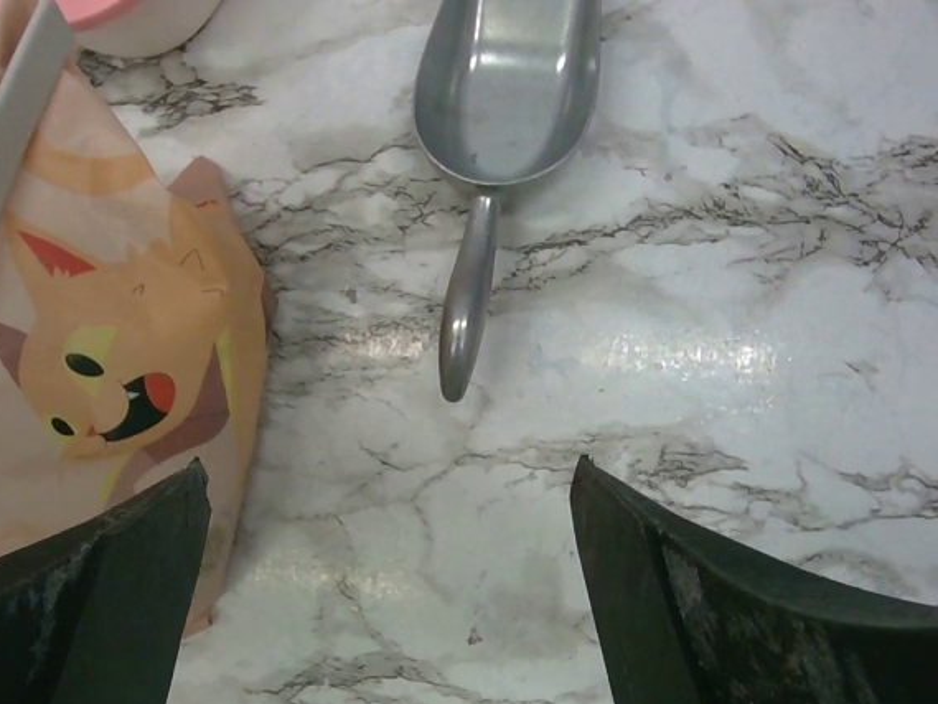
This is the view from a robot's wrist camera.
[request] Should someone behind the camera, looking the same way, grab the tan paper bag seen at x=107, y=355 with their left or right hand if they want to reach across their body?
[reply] Right.
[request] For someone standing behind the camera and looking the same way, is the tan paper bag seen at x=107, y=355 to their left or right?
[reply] Left.
